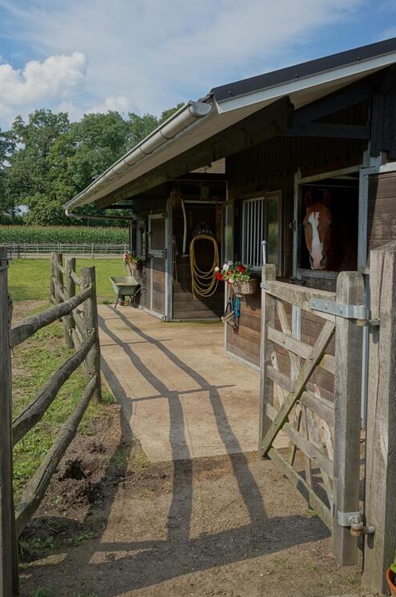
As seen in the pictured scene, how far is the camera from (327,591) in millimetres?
2107

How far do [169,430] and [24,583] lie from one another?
194 centimetres

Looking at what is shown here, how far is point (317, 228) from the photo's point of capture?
14.5 ft

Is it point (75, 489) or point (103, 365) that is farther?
point (103, 365)

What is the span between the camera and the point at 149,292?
10.7 meters

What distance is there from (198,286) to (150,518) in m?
6.63

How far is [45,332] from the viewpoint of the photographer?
8.69 meters

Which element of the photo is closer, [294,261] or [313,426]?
[313,426]

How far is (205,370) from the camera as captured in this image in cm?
589

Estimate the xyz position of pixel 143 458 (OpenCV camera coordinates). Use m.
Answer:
(-0.36, 1.05, 3.55)

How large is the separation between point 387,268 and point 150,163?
3.78 meters

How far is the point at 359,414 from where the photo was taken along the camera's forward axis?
2.17 metres

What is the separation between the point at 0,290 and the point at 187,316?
7.71m

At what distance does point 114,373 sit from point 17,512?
11.4ft

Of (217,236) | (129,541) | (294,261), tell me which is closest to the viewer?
(129,541)

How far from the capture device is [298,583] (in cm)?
218

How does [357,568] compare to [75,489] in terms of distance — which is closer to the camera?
[357,568]

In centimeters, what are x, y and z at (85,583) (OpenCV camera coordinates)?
(-46, 115, 219)

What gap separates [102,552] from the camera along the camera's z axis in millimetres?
2462

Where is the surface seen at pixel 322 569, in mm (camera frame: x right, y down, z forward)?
(518, 1128, 2271)

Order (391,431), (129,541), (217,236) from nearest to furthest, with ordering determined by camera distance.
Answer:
(391,431)
(129,541)
(217,236)

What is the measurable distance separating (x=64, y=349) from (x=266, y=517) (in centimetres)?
489

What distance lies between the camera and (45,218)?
4990 cm
